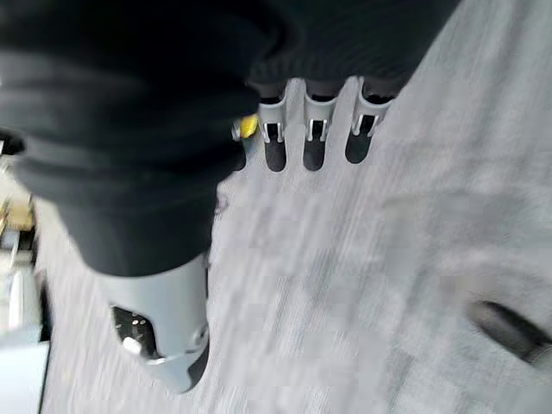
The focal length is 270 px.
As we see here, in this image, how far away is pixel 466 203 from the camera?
0.570 m

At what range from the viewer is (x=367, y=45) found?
5.4 centimetres

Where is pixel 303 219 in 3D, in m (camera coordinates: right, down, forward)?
(0.122, 0.000, 0.838)

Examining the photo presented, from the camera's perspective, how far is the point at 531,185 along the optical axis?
506 millimetres

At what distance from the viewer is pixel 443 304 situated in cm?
57.4

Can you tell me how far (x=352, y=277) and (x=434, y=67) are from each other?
537 mm

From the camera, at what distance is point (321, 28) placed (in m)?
0.048

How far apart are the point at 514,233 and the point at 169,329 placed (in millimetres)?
673

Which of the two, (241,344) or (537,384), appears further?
(241,344)

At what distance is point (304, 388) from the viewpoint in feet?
2.506

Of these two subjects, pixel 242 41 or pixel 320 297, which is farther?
pixel 320 297

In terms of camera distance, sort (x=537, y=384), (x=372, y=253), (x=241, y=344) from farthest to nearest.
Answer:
(x=241, y=344) > (x=372, y=253) > (x=537, y=384)

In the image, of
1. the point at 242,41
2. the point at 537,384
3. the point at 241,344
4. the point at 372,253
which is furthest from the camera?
the point at 241,344

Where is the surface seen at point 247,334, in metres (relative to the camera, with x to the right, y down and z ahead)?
(-0.054, 0.396, 0.938)

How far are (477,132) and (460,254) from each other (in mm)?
258

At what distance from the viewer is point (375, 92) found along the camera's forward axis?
0.106 metres

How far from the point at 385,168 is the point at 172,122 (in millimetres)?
729

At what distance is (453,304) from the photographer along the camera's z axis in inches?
22.19

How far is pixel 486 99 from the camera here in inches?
22.28

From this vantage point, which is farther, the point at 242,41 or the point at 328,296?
the point at 328,296

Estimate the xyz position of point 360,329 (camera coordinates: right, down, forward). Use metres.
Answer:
(0.241, 0.272, 0.677)

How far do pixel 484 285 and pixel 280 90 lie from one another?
2.071ft

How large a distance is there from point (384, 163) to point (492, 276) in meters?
0.331
